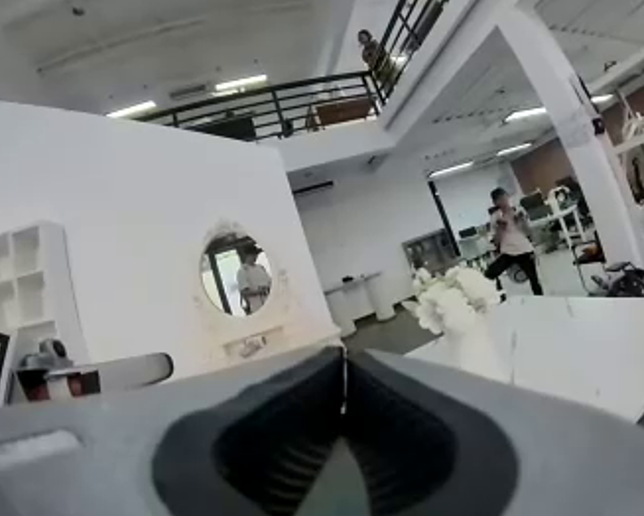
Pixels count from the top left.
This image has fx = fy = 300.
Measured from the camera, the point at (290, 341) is 208 centimeters away.
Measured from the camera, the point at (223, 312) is 205 centimeters away.
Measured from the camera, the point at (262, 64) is 661 centimeters away.
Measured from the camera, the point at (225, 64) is 626 centimeters away.
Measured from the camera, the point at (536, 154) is 607 centimeters away.
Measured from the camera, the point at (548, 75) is 146 centimeters away.
